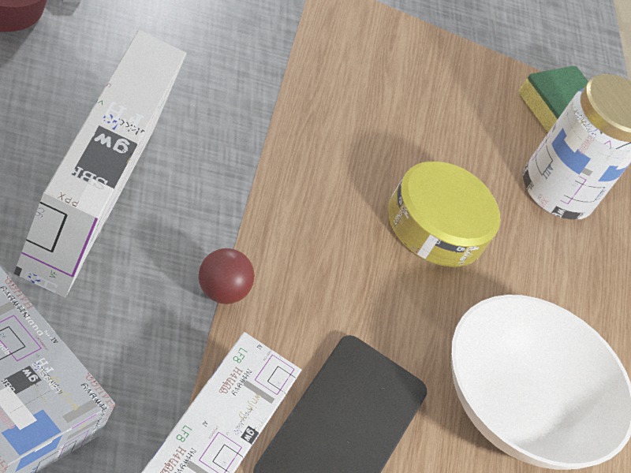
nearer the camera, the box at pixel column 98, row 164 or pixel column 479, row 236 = the box at pixel column 98, row 164
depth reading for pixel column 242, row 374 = 1032 mm
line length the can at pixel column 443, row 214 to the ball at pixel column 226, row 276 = 205 mm
